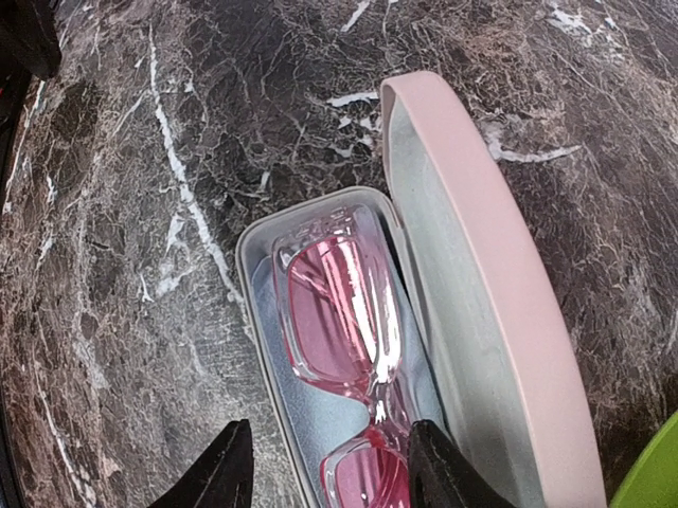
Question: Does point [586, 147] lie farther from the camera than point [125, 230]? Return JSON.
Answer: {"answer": false}

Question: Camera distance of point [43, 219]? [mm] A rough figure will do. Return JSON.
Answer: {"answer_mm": 212}

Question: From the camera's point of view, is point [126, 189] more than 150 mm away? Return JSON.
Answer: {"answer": true}

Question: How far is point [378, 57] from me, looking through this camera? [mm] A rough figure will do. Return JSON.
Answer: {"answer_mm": 176}

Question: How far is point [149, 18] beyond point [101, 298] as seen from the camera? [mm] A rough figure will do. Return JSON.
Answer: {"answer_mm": 56}

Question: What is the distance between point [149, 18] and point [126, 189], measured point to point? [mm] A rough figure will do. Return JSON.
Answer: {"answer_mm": 170}

